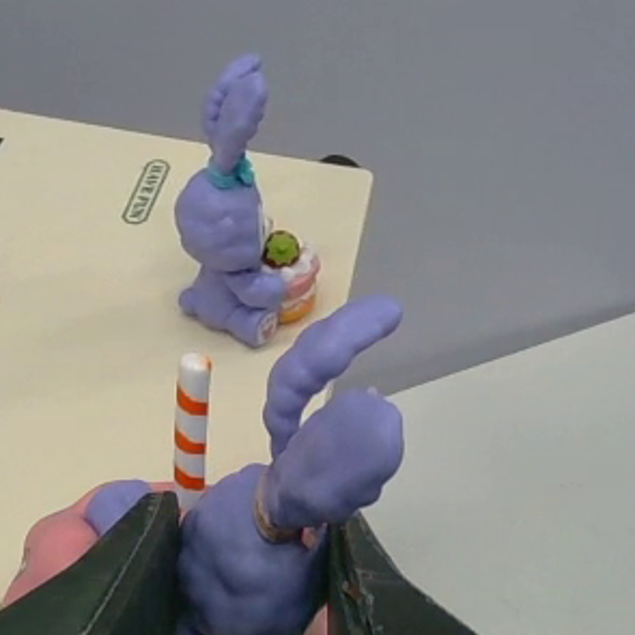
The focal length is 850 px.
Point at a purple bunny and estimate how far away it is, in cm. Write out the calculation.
Position in the image: (233, 295)
Opposite edges: (221, 77), (234, 335)
Size in pixels = √((234 − 221)² + (335 − 77)²) = 258 px
Actual size ≈ 8.3 cm
Depth = focal length × actual size ÷ size in pixels = 850 × 8.3 ÷ 258 = 27.3 cm
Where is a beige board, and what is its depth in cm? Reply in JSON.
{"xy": [9, 384], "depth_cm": 27.5}
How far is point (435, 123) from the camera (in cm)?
66.2
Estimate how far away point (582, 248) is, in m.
0.868
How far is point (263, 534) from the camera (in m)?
0.125
